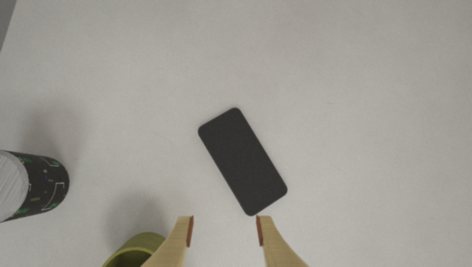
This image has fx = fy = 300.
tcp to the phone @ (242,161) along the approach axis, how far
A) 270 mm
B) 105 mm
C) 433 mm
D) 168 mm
A)

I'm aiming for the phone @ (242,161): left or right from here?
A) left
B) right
B)

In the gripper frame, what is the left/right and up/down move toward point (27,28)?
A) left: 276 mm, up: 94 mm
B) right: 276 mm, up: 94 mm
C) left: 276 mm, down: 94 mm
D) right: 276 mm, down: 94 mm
A)

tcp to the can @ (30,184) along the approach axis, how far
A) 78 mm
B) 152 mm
B)

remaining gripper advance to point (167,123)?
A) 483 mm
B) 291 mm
B)

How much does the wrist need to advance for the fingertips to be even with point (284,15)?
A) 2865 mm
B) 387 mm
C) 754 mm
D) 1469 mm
B)

